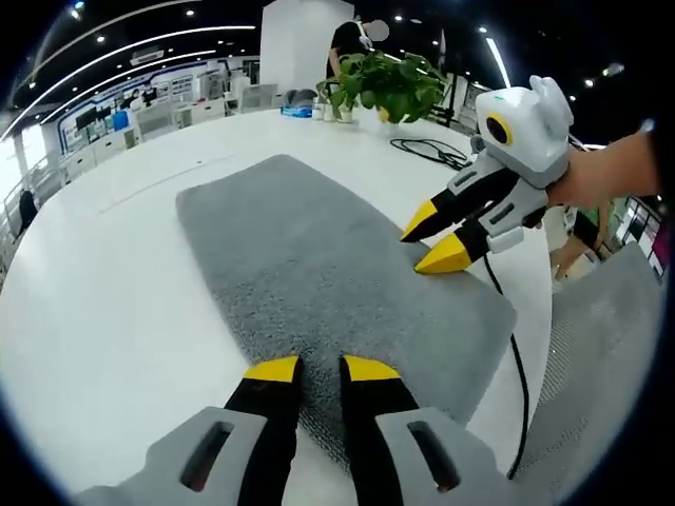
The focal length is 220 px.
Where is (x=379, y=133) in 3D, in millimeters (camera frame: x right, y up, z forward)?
(153, 390, 620)

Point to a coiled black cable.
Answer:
(432,153)

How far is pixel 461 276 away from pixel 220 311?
0.197 meters

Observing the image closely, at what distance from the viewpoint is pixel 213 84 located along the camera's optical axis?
2.097m

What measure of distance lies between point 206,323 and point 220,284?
3.1 centimetres

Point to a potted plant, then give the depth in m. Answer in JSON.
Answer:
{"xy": [390, 84], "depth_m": 0.464}

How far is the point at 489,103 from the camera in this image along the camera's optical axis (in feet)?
0.343

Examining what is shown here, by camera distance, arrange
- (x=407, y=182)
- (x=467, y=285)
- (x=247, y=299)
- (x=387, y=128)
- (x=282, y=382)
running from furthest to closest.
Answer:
1. (x=387, y=128)
2. (x=407, y=182)
3. (x=467, y=285)
4. (x=247, y=299)
5. (x=282, y=382)

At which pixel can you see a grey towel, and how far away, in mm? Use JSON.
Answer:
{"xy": [316, 264], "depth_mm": 169}

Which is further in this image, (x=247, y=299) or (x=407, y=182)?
(x=407, y=182)

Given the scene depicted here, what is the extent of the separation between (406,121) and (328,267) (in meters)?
0.676

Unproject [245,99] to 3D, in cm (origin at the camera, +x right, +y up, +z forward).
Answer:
(-95.9, 176.2, 191.8)

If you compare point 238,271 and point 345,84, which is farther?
point 345,84

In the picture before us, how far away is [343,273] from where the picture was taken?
0.165 m

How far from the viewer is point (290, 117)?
28.50 inches

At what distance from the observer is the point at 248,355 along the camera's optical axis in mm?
117

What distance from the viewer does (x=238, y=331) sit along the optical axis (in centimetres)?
12.6

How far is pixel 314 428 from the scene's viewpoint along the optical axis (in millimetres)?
93

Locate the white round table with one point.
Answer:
(105,295)

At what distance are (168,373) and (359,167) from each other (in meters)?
0.386

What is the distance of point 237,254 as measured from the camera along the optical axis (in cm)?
16.7
